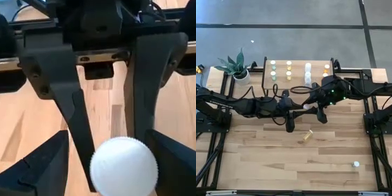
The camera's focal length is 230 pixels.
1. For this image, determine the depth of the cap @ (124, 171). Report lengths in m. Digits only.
0.087
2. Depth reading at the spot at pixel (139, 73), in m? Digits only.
0.128
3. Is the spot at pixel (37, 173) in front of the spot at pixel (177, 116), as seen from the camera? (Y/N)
Y
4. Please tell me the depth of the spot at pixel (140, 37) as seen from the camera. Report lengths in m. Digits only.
0.128
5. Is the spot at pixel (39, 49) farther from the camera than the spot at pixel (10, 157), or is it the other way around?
spot at pixel (10, 157)
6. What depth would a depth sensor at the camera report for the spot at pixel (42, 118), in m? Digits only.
0.477
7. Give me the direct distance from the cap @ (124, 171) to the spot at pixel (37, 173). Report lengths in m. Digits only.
0.037
